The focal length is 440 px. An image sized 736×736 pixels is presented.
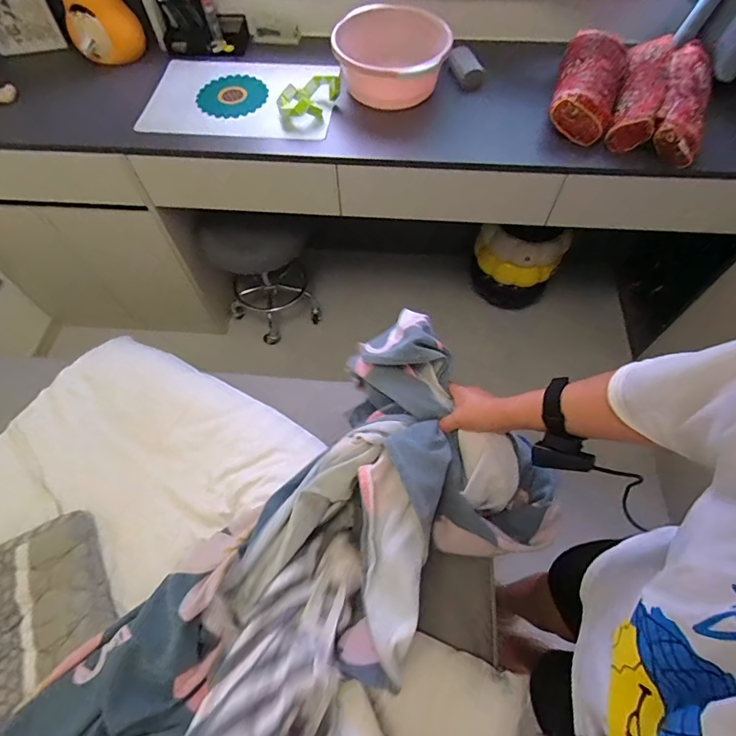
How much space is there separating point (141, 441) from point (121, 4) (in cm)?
104.7

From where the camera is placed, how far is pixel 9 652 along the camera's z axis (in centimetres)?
72.2

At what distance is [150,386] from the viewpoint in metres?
0.96

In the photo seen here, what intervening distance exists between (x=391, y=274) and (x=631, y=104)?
0.85m

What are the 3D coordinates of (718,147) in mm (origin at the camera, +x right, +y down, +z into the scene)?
(705, -445, 890)

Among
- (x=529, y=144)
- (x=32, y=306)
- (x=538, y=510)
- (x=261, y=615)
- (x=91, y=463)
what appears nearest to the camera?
(x=261, y=615)

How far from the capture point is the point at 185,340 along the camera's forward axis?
1565 mm

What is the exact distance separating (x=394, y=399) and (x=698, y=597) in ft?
1.51

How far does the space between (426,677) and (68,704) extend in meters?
0.53

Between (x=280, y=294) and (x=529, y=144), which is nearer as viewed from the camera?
(x=529, y=144)

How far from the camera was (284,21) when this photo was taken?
1147mm

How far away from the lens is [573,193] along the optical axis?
981mm

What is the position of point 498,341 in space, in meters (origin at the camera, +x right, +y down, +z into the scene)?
(0.526, -0.105, 1.774)

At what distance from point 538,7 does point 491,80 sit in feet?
0.78

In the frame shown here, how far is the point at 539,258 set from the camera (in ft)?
4.59

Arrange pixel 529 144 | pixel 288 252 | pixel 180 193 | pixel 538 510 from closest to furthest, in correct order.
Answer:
pixel 538 510
pixel 529 144
pixel 180 193
pixel 288 252

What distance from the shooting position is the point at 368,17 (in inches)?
41.77

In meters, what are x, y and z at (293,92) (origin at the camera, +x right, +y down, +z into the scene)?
(-0.169, -0.623, 0.999)

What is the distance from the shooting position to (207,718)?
0.48 meters

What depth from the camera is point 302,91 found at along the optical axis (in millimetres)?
1007

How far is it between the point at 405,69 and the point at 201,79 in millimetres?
529

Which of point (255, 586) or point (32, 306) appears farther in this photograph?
point (32, 306)

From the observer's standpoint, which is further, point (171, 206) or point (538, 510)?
point (171, 206)
